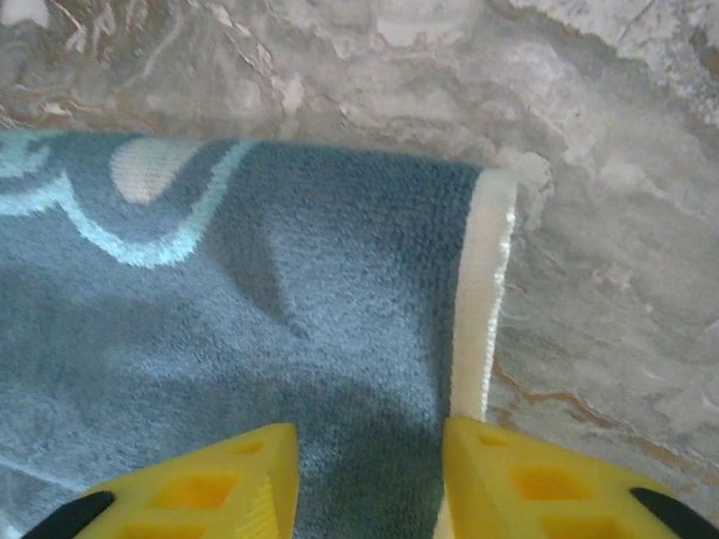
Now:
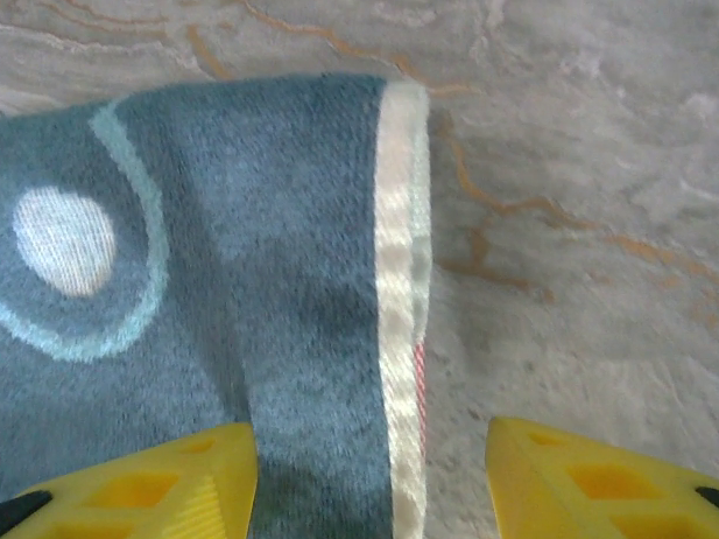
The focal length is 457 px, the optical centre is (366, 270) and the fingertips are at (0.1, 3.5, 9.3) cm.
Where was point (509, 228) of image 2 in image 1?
[536, 414]
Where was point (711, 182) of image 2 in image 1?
out of view
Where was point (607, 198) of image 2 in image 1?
[631, 401]
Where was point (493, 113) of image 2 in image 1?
[527, 309]
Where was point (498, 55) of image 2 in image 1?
[534, 256]
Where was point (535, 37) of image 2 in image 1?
[570, 246]
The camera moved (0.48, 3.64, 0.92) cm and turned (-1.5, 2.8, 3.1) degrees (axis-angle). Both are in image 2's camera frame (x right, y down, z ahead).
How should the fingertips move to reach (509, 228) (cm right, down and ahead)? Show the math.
Match in image 1: (536, 414)
Lens distortion: small
Without the rotation = (536, 414) rotated by (1.5, -2.8, -3.1) degrees = (517, 390)
Parallax in y = 390 − 228 = 162 px
Pixels from centre = 390 − 270 = 120 px
Depth = (focal length × move down − pixels from centre × move ahead) ÷ parallax = (457 × 3.64 − 120 × 0.92) ÷ 162 = (1663.48 − 110.4) ÷ 162 = 1553.08 ÷ 162 = 9.6 cm
Right of the camera = (x − centre x) × depth ÷ focal length = (509 − 366) × 9.6 ÷ 457 = 3.0 cm
Down from the camera = (y − centre y) × depth ÷ focal length = (228 − 270) × 9.6 ÷ 457 = -0.9 cm
Offset = (right, down, depth) − fingertips = (3.0, -0.9, 9.6) − (0.1, 3.5, 9.3) = (2.9, -4.4, 0.3) cm
Would the fingertips close on that exact spot? no
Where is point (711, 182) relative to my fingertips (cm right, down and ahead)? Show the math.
Match in image 1: out of view, so can't triangulate
Depth ≈ 8.4 cm
Right of the camera = (x − centre x) × depth ÷ focal length = (711 − 366) × 8.4 ÷ 457 = 6.3 cm
Down from the camera = (y − centre y) × depth ÷ focal length = (182 − 270) × 8.4 ÷ 457 = -1.6 cm
Offset = (right, down, depth) − fingertips = (6.3, -1.6, 8.4) − (0.1, 3.5, 9.3) = (6.2, -5.1, -0.9) cm
Would the fingertips close on that exact spot? no
